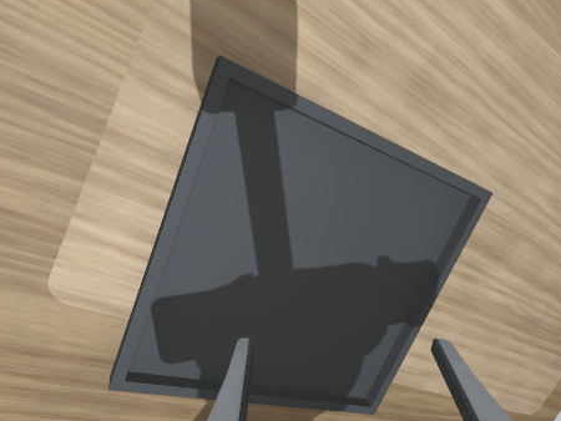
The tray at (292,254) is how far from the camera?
0.218 meters.

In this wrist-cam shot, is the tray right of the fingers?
No.

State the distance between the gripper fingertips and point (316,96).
0.124 meters.

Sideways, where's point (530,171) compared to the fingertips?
0.146 meters to the right.

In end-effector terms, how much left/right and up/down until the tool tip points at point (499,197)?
0.124 meters to the right, then 0.013 meters up.

